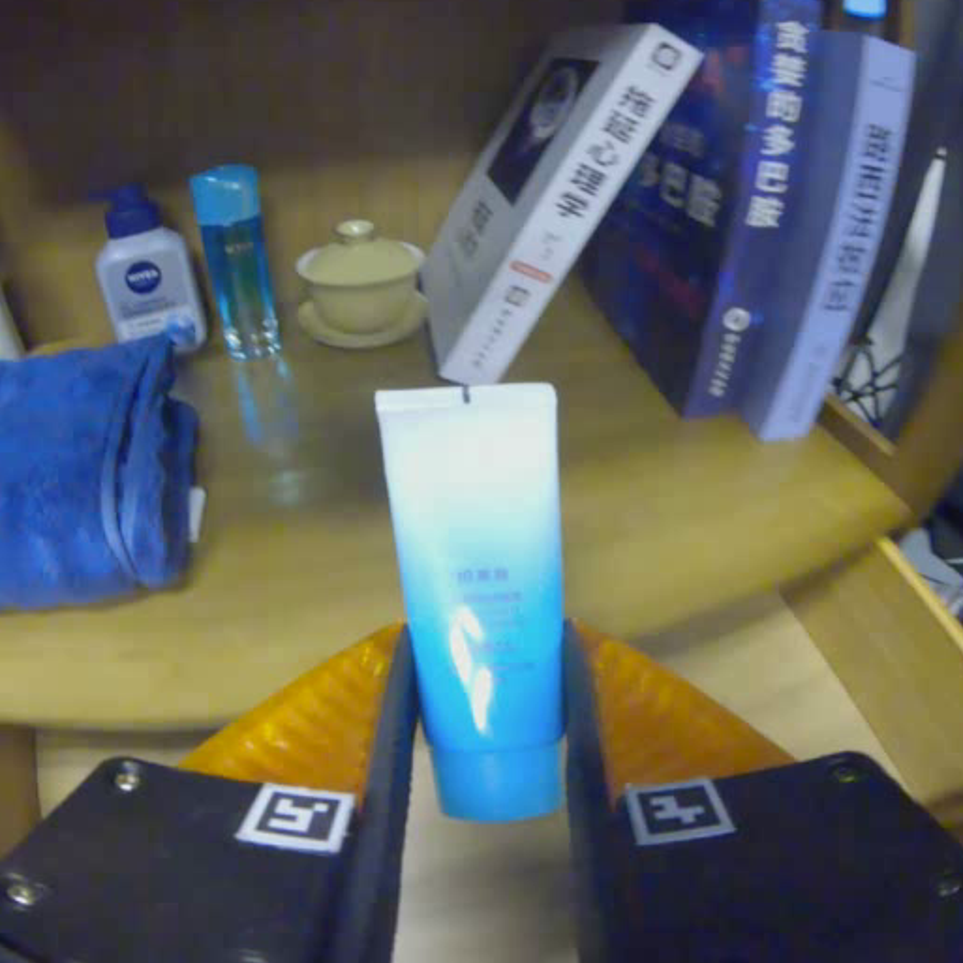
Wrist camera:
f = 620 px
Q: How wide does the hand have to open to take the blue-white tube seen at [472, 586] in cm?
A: ~3.4 cm.
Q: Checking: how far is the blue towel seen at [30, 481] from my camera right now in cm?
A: ~19.8 cm.
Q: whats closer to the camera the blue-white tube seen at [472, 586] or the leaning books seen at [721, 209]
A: The blue-white tube.
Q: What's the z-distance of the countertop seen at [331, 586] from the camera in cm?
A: ~24.1 cm.
